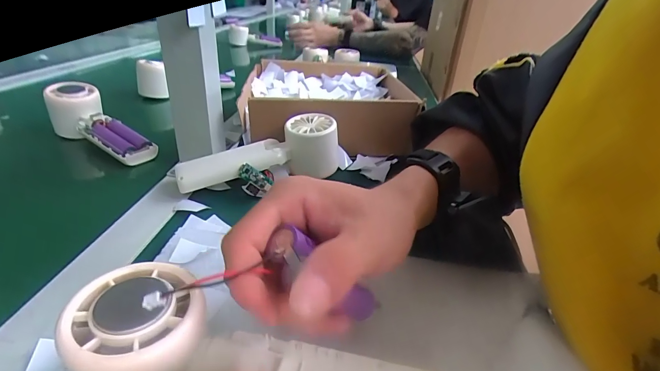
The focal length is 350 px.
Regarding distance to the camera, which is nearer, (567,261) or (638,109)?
(638,109)

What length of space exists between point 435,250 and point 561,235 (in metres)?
0.081

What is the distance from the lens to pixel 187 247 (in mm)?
257

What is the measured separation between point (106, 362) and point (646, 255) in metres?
0.278

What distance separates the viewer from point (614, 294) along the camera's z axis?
0.688ft

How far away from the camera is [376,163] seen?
1.369ft

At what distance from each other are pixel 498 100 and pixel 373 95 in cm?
23.5

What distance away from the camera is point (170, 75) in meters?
0.348

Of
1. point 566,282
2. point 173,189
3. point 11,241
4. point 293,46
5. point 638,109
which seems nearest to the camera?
point 638,109

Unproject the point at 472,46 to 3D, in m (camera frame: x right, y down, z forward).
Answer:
(0.266, -0.259, 0.659)

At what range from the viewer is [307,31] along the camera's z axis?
108.8 cm

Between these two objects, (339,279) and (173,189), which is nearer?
(339,279)

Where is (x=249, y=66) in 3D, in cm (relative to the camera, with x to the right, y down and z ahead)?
(-26.9, -39.6, 117.4)

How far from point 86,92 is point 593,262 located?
53.8 centimetres

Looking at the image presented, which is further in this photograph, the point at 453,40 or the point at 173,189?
the point at 453,40

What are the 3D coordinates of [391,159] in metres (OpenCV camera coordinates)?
(0.072, -0.031, 0.418)

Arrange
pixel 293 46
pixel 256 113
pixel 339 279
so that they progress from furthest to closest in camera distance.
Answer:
pixel 293 46, pixel 256 113, pixel 339 279

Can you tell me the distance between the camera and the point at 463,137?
12.56 inches

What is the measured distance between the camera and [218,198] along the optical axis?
34.0cm

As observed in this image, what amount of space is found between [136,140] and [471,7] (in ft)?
1.918

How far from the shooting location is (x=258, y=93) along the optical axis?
498 millimetres

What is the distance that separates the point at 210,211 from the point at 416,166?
18.3 centimetres

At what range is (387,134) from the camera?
431 millimetres
